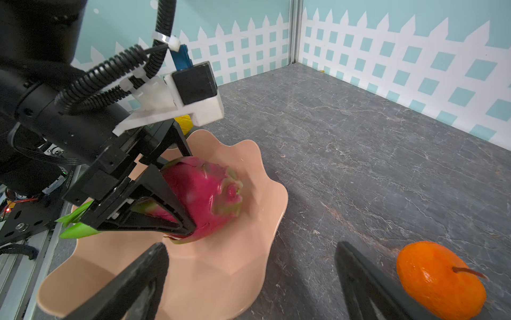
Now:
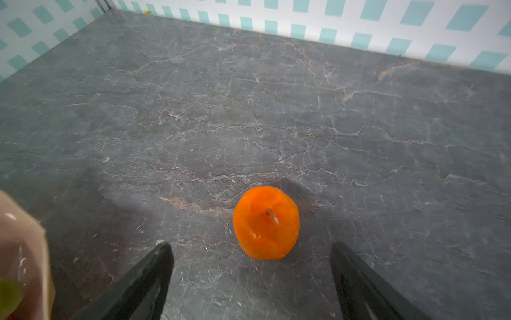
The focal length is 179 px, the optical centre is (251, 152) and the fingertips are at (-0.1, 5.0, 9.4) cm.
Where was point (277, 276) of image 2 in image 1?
out of view
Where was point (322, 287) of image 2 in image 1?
out of view
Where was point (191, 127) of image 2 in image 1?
[353, 165]
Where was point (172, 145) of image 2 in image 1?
[334, 170]
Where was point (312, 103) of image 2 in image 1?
[498, 207]
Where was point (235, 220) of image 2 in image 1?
[407, 262]
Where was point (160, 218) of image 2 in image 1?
[319, 216]
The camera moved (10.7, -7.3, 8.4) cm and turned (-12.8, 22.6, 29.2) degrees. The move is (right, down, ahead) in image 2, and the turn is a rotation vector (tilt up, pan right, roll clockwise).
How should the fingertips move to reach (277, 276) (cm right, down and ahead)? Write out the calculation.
In image 1: out of view, so can't triangulate
Depth ≈ 16.1 cm
Right of the camera ≈ 2.3 cm
Down from the camera ≈ 10.5 cm
Offset = (right, down, depth) - fingertips = (2.3, 10.5, 16.1) - (-0.1, 5.0, 9.4) = (2.4, 5.5, 6.7) cm
Between the fingers? no
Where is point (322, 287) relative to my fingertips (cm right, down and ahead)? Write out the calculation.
In image 1: out of view, so can't triangulate
Depth ≈ 15.3 cm
Right of the camera ≈ 6.1 cm
Down from the camera ≈ 10.8 cm
Offset = (right, down, depth) - fingertips = (6.1, 10.8, 15.3) - (-0.1, 5.0, 9.4) = (6.2, 5.8, 5.9) cm
Between the fingers? no
